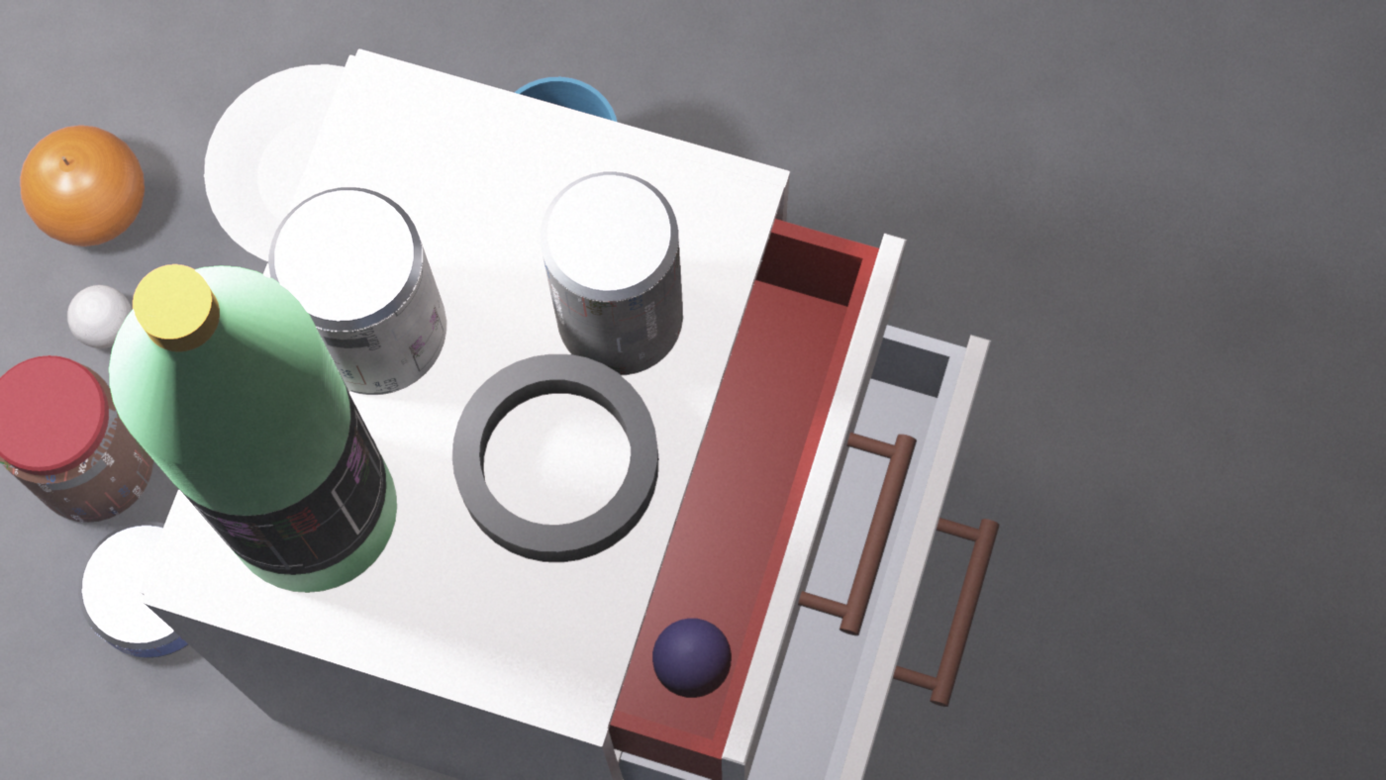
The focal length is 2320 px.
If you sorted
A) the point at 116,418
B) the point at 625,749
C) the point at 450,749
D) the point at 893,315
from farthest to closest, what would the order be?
the point at 893,315
the point at 116,418
the point at 450,749
the point at 625,749

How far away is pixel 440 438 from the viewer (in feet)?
3.920

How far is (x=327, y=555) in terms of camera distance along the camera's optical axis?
1116 millimetres

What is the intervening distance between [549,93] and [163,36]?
31.0cm

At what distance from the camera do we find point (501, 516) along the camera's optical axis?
1157mm

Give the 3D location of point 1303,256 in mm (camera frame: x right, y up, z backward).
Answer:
(419, 91, -1595)

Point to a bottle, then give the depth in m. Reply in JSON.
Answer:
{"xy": [253, 424], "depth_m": 0.940}

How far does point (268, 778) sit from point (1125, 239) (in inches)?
26.78

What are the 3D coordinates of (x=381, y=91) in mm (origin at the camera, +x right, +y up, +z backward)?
(-168, 161, -1255)

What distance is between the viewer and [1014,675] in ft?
4.955

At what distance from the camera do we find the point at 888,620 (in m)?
1.291

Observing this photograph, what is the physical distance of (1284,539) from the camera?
153.5 cm

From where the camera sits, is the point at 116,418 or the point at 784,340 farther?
the point at 116,418

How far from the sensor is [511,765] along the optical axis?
1337 mm

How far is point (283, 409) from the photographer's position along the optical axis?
94.6cm

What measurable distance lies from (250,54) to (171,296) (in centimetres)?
79.9

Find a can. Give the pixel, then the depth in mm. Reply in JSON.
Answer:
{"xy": [362, 286], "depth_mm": 1103}

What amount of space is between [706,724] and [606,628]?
4.95 inches

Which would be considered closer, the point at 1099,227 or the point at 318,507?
the point at 318,507
